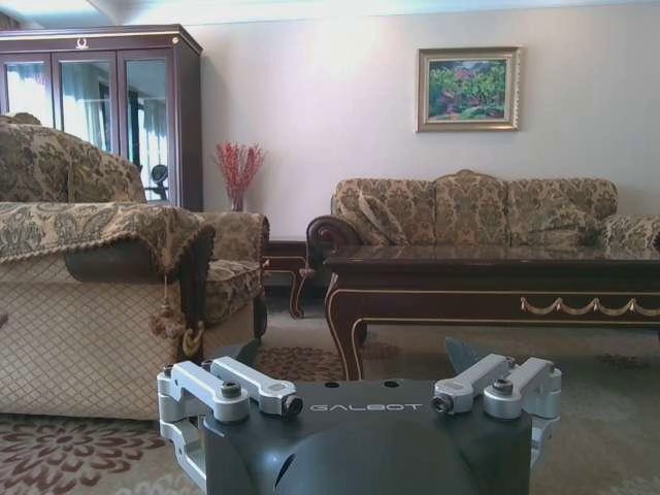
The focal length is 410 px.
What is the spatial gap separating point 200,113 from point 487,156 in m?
2.375

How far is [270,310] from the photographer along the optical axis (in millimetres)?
2849

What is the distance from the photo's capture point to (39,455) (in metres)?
1.068

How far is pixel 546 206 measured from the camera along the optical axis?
9.237ft

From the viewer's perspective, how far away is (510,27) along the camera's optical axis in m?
3.160

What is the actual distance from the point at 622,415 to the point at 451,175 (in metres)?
2.132

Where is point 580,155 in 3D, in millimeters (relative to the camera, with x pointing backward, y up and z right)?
(-3170, 769, 1957)

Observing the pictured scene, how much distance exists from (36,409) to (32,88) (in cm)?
300.2

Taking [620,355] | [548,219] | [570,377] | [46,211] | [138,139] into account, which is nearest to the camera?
[46,211]

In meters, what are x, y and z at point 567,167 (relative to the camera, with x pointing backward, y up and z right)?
(-3.184, 0.674, 1.866)

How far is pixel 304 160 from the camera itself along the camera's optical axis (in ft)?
11.038

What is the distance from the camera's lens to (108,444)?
3.679 feet

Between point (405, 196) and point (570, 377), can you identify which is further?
point (405, 196)

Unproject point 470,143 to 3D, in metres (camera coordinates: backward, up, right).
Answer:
(-3.241, 0.873, 1.116)

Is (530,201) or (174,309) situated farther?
(530,201)

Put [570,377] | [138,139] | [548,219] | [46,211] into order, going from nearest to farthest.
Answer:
[46,211] < [570,377] < [548,219] < [138,139]

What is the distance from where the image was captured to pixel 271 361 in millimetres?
1808

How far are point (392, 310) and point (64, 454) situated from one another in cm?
99.8

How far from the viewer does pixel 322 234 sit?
8.076ft

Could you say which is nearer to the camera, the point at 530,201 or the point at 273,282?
the point at 530,201

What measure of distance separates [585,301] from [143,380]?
1.335 meters

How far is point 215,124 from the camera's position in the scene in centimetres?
340.4

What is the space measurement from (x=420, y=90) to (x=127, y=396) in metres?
2.991
